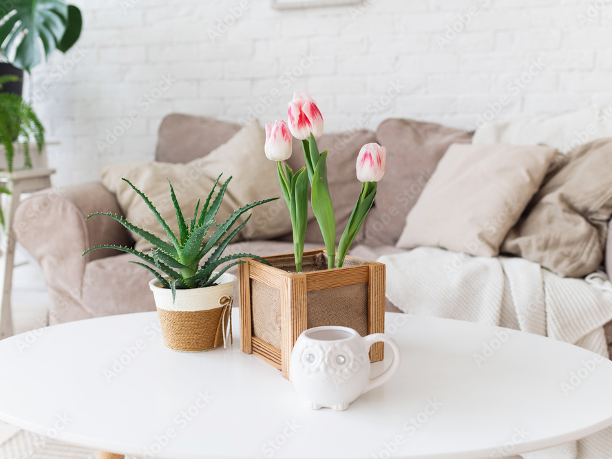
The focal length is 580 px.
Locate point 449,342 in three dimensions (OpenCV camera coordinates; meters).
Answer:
(0.25, 0.20, 1.01)

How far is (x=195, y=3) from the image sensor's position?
2.66 meters

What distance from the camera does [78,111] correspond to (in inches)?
113

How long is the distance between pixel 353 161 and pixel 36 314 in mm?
1753

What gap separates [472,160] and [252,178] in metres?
0.80

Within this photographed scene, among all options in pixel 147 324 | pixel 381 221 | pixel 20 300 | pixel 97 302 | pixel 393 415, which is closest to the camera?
pixel 393 415

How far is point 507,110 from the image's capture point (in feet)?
7.76

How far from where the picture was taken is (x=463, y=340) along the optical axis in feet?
3.35

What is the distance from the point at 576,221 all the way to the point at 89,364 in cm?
138

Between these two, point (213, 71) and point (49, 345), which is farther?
point (213, 71)

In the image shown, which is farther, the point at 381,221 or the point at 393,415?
the point at 381,221

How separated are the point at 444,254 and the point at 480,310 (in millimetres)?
267

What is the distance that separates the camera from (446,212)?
186cm

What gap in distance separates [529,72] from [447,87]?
32 cm

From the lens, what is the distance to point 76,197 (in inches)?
73.8

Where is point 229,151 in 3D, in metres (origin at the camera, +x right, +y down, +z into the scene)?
(-0.30, -0.30, 2.24)

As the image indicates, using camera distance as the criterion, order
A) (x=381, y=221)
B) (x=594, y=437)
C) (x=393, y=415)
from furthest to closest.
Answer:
(x=381, y=221) → (x=594, y=437) → (x=393, y=415)

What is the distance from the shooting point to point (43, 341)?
1.02 meters

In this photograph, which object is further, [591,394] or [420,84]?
[420,84]

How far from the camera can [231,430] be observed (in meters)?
0.69

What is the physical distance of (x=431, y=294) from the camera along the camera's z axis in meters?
1.56

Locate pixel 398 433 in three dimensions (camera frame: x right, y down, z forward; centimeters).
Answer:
(11, 24, 68)

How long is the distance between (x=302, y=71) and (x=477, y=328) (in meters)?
1.77
